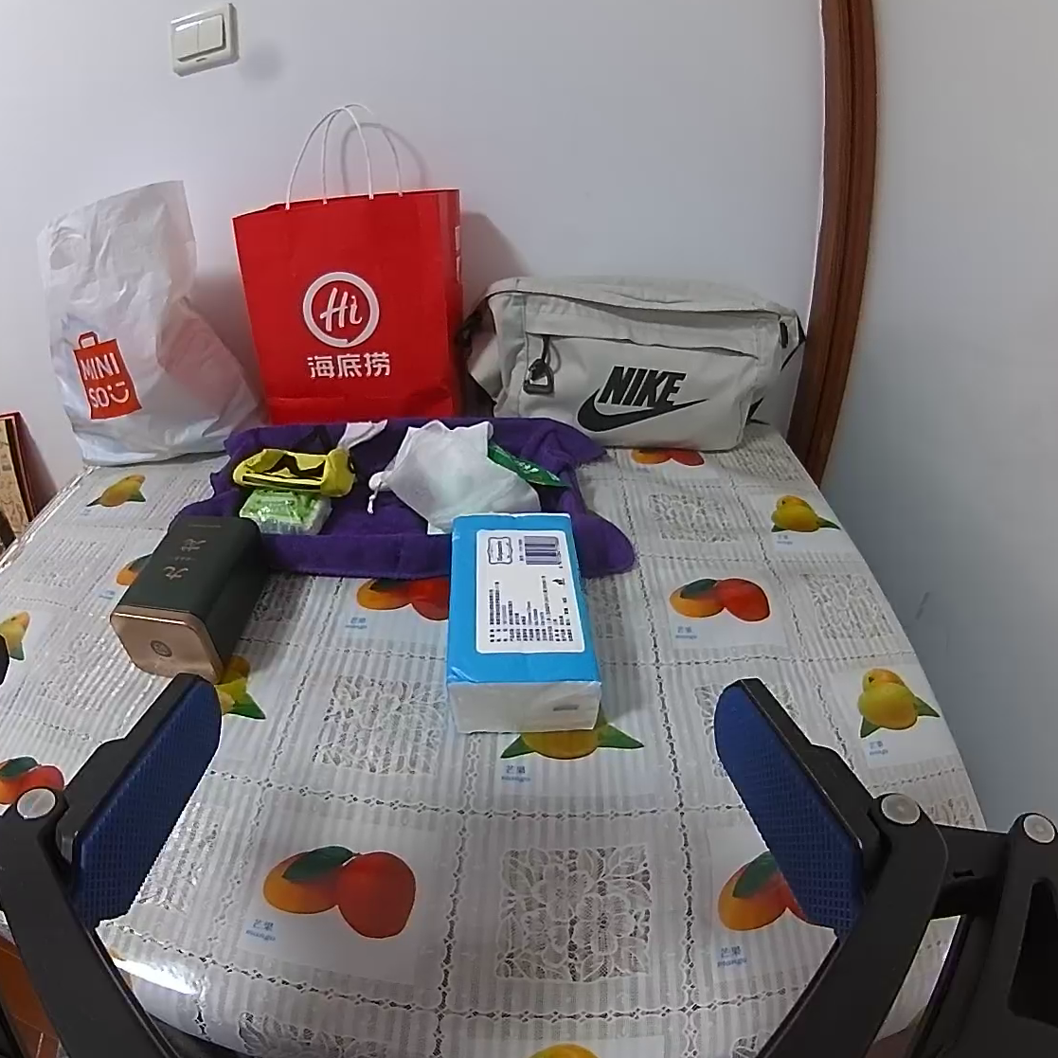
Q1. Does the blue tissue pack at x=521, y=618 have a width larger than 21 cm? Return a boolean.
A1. False

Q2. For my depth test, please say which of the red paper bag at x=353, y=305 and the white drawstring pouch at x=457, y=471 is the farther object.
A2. The red paper bag.

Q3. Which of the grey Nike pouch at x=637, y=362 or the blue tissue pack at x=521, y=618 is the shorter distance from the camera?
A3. The blue tissue pack.

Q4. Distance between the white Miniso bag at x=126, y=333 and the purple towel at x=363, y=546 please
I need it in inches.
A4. 14.1 in.

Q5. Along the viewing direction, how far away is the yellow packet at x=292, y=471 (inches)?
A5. 21.1 in.

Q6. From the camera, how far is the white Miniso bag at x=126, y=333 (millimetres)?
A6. 520 mm.

